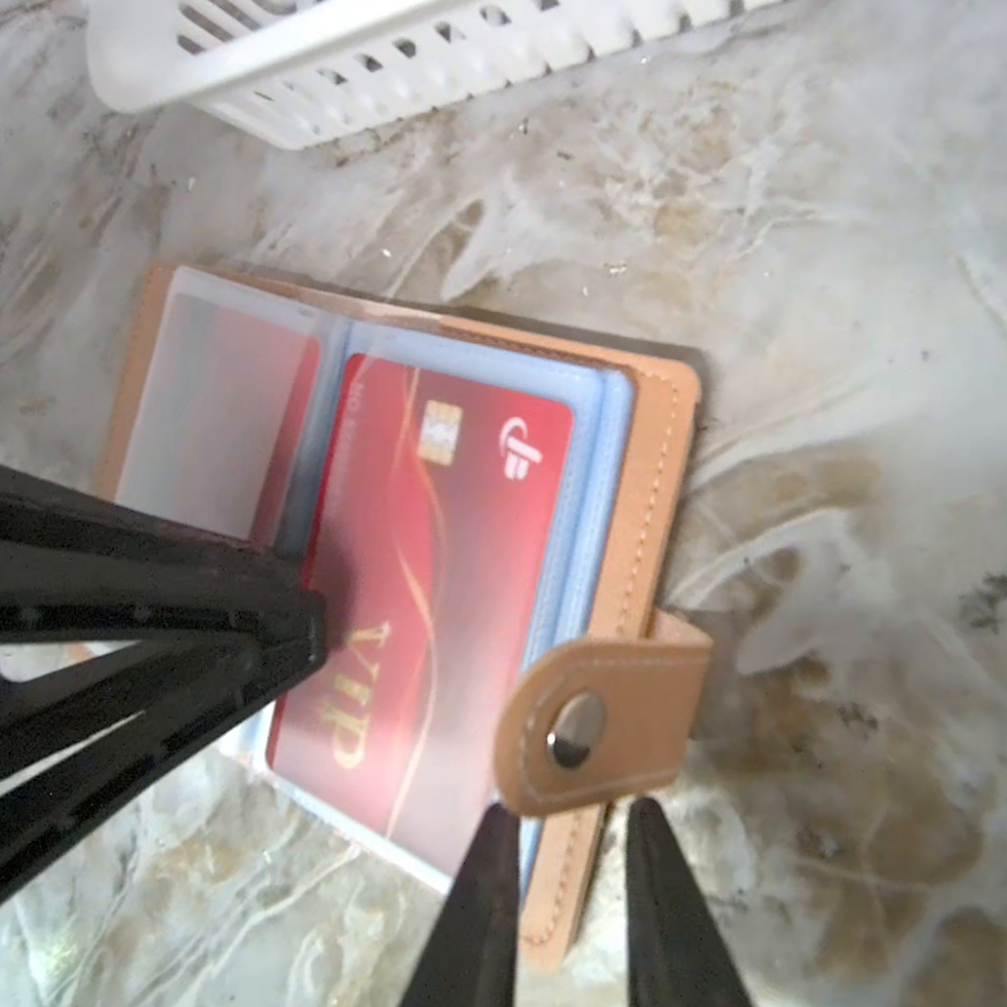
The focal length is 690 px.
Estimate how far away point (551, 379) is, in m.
0.13
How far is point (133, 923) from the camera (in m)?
0.17
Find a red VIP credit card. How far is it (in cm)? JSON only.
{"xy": [447, 456], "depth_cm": 13.5}
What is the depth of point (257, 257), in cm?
17.9
